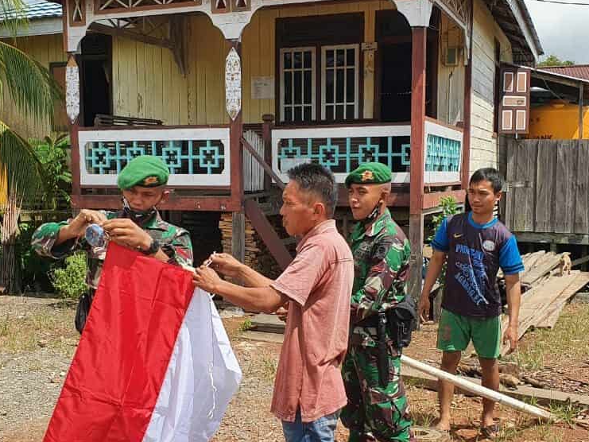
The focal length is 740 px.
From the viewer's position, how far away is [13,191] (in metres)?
12.3

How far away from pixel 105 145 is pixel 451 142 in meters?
5.19

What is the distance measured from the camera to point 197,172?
35.1 ft

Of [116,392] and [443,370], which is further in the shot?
[443,370]

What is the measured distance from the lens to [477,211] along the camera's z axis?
16.3ft

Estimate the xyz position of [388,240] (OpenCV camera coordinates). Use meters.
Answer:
(0.47, 0.10, 3.75)

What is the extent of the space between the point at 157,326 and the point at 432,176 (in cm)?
737

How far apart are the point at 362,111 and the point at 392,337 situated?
28.1ft

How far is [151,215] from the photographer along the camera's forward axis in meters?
3.64

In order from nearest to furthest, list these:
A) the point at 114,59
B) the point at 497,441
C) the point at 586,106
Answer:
the point at 497,441, the point at 114,59, the point at 586,106

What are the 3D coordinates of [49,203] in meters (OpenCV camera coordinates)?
(-4.27, -0.29, 13.02)

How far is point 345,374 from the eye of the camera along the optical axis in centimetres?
383

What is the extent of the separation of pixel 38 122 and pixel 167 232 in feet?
39.5

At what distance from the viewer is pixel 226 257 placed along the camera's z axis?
2979 millimetres

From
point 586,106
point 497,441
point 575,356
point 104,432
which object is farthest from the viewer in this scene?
point 586,106

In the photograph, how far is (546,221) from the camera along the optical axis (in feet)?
43.1

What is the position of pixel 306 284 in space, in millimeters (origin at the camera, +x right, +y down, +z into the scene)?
(47, 248, 2910)

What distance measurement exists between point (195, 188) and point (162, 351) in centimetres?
742

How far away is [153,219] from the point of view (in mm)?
3649

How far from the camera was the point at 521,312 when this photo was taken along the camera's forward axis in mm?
8841

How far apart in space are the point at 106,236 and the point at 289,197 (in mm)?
967

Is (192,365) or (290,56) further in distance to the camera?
(290,56)

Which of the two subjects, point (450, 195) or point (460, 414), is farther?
point (450, 195)
